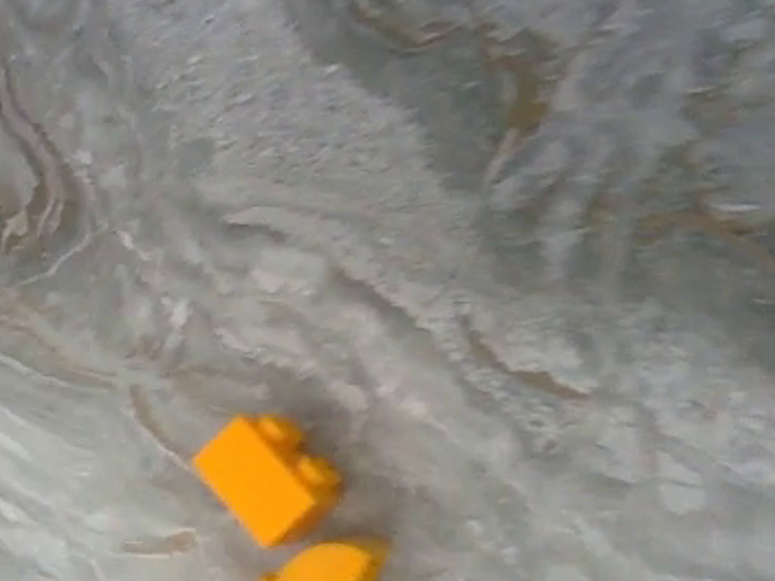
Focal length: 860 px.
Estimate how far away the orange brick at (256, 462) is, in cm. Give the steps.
Real size ≈ 3.4 cm
Edge pixels: (225, 428), (311, 522)
Apparent size = √((311 - 225)² + (522 - 428)²) = 127 px
Distance from the camera = focal length × real size / apparent size = 860 × 3.4 / 127 = 23.0 cm
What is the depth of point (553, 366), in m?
0.237
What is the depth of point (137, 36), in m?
0.286
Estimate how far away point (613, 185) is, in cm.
23.8
